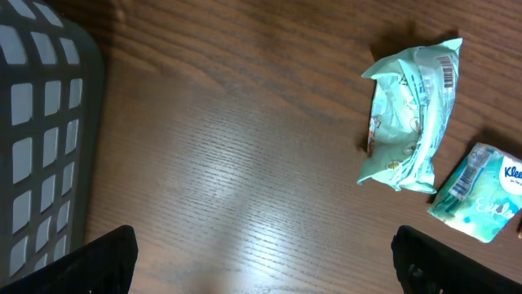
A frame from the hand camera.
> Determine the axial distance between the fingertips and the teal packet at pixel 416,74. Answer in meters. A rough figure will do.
0.12 meters
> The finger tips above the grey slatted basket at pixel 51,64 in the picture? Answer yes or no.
No
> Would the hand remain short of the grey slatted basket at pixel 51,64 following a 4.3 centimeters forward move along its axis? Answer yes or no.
Yes
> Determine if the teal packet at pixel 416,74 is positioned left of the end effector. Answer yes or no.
No
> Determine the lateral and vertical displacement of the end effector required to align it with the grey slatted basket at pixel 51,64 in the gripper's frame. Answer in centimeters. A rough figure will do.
Left: 13 centimeters / up: 5 centimeters
